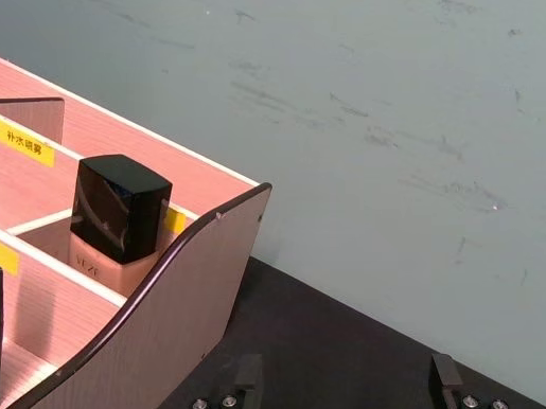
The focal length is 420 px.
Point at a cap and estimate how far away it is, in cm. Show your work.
Location: (121, 200)
Opposite edges: (104, 253), (130, 159)
Apparent size = sqrt((130 - 104)**2 + (253 - 159)**2) = 98 px
True size ~ 4.8 cm
Distance = focal length * true size / apparent size = 420 * 4.8 / 98 = 20.6 cm
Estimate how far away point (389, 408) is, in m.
0.330
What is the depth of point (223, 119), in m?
0.420
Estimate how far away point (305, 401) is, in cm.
30.8
